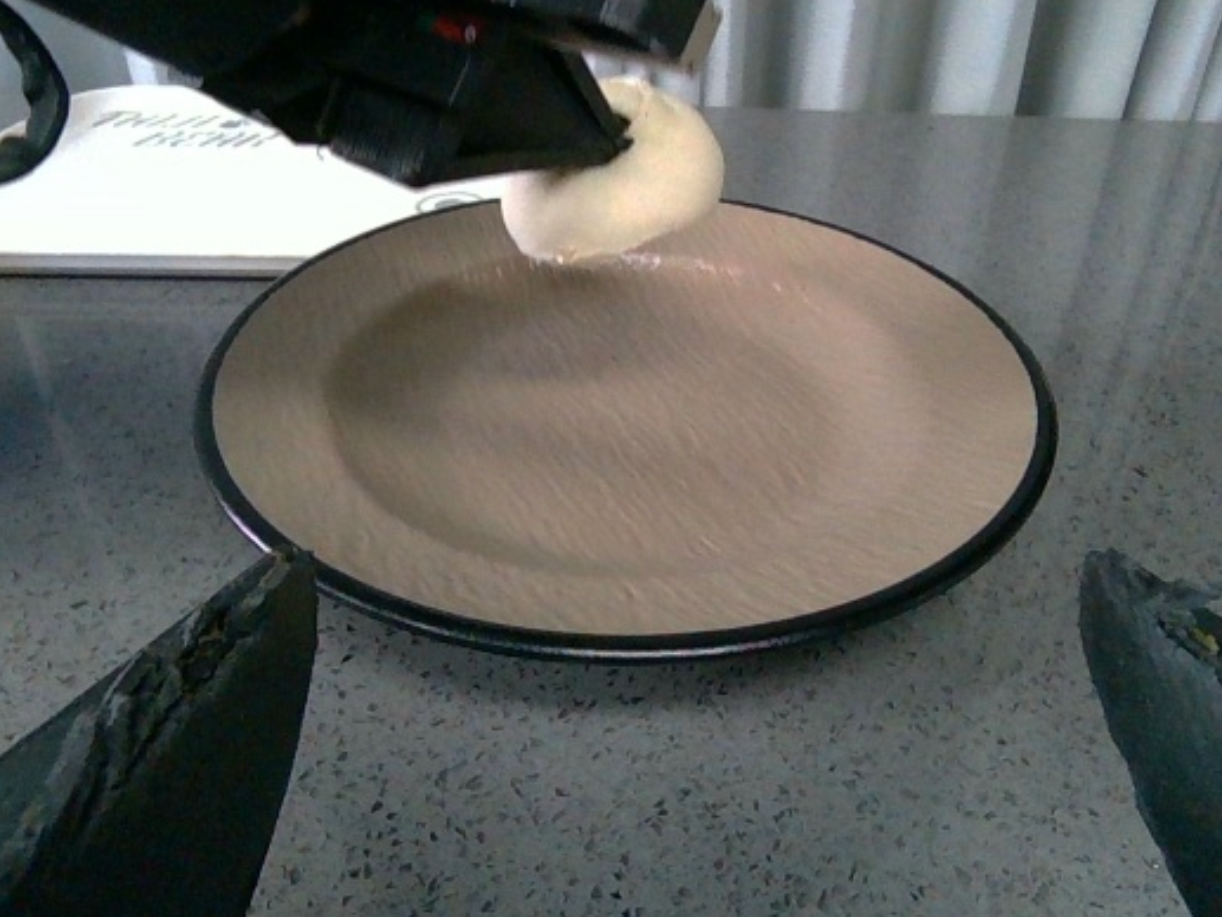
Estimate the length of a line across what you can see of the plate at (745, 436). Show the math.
Actual size: about 20.3 cm
Edges: (199, 431), (1055, 431)
Size in the image = 1055 - 199 = 856 px
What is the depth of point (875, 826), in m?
0.189
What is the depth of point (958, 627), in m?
0.235
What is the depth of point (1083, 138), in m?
0.599
